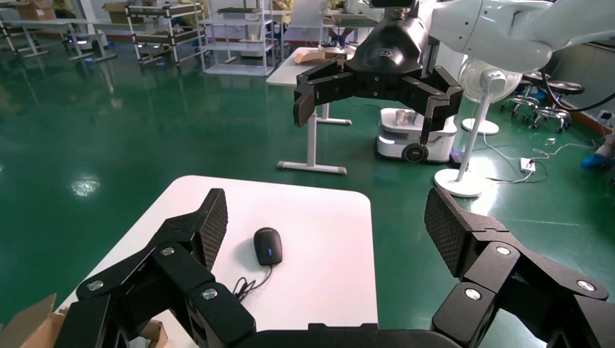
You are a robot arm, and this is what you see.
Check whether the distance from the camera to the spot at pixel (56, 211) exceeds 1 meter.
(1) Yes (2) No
1
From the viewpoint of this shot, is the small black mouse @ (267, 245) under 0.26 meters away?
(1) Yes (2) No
2
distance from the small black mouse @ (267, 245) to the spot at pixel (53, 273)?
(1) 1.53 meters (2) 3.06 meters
1
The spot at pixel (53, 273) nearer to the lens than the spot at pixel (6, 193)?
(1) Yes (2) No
1
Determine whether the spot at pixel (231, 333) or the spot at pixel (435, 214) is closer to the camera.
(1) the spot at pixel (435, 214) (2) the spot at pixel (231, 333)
2
